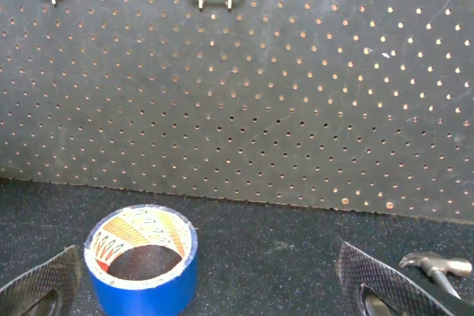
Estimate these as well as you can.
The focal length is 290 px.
Question: Range to the tape roll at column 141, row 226? In inches, please.
Answer: 11.0 in or so.

Question: Advance the TCP 7 in along its approach direction: would it remain short of the pegboard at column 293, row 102? Return a boolean.
Answer: True

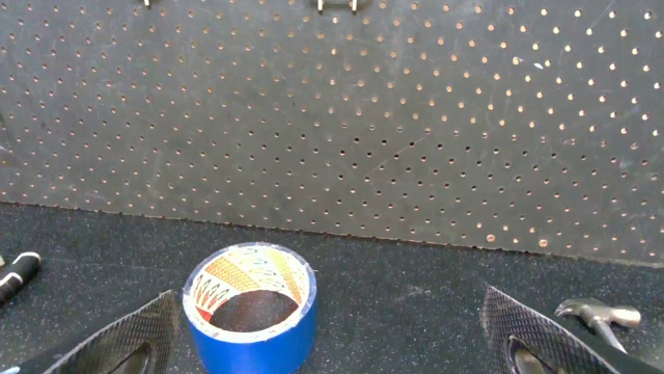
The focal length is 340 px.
Question: Range to the tape roll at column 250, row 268? In inches, please.
Answer: 11.0 in or so.

Question: Advance the TCP 3 in along its approach direction: would it remain short of the hammer? Return a boolean.
Answer: True

